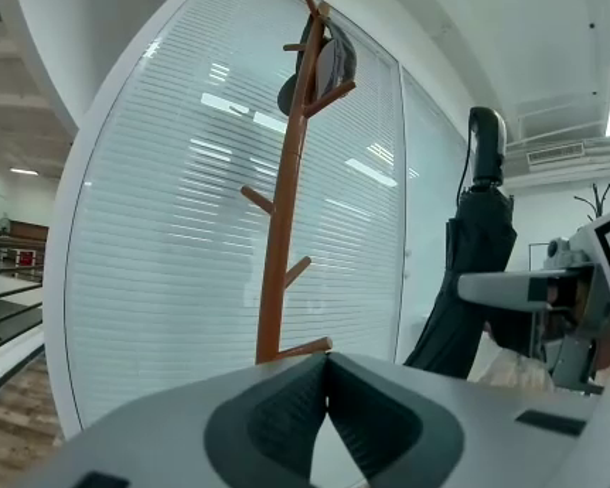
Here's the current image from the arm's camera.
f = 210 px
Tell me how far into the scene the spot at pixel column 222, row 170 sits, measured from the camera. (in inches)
20.1 inches.
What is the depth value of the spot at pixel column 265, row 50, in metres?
0.574 metres.
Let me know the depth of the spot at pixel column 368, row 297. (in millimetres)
748 millimetres.
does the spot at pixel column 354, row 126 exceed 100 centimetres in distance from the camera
No.
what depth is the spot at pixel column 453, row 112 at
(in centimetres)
142.9 centimetres.
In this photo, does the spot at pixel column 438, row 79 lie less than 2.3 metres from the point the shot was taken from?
Yes.
